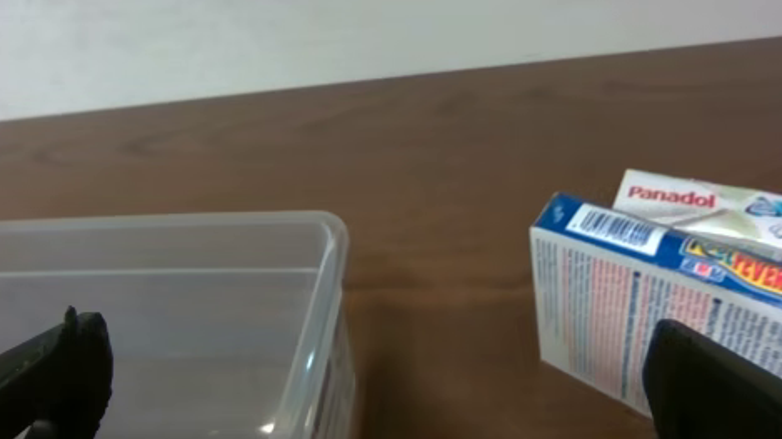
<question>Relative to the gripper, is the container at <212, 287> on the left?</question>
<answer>Yes</answer>
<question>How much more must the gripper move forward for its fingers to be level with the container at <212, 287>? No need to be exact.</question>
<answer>Approximately 6 inches</answer>
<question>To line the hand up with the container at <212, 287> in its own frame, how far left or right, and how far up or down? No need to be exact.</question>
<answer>Left by 3 inches, down by 4 inches</answer>
